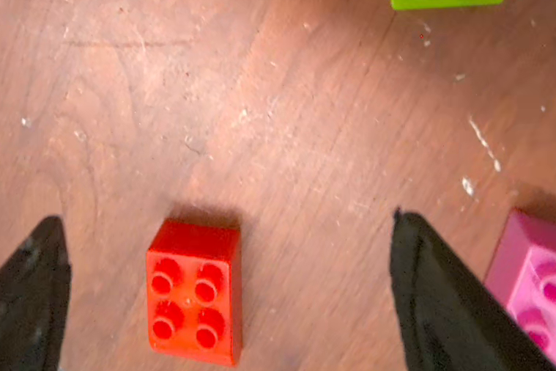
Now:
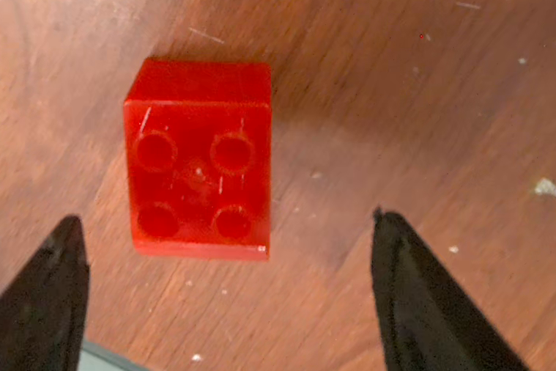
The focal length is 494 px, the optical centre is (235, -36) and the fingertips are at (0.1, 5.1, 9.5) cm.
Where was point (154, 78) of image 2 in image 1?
[166, 235]
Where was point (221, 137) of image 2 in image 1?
[199, 281]
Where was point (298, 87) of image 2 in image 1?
[258, 247]
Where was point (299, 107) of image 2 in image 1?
[259, 261]
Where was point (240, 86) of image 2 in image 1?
[213, 249]
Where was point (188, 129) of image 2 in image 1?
[180, 273]
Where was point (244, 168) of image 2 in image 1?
[211, 303]
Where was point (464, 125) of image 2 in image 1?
[367, 286]
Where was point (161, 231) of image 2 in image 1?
[165, 337]
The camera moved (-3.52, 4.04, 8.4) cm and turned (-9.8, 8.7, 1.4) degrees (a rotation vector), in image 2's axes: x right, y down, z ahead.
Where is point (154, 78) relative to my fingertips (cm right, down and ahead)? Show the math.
Same point in image 1: (166, 235)
Lens distortion: small, but non-square pixels can throw off triangulation
Estimated depth ≈ 11.2 cm
Right of the camera ≈ -1.8 cm
Down from the camera ≈ 2.4 cm
From the fingertips = (right, down, depth) - fingertips = (-1.8, 2.4, 11.2) - (0.1, 5.1, 9.5) = (-1.9, -2.7, 1.7) cm
Would the fingertips close on that exact spot? no
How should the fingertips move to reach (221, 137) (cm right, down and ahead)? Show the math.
Same point in image 1: (199, 281)
Lens distortion: small
With the camera's turn undone = (199, 281) rotated by (9.8, -8.7, -1.4) degrees = (135, 179)
Parallax in x = 135 - 221 = -86 px
Pixels from centre = 135 - 235 = -100 px
Depth = (focal length × move right - pixels from centre × move ahead) / parallax = (494 × (-3.52) - (-100) × 8.4) / (-86) = (-1738.88 - (-840)) / (-86) = -898.88 / (-86) = 10.5 cm
Right of the camera ≈ -0.3 cm
Down from the camera ≈ 3.4 cm
From the fingertips = (right, down, depth) - fingertips = (-0.3, 3.4, 10.5) - (0.1, 5.1, 9.5) = (-0.4, -1.7, 1.0) cm
Would the fingertips close on that exact spot? no
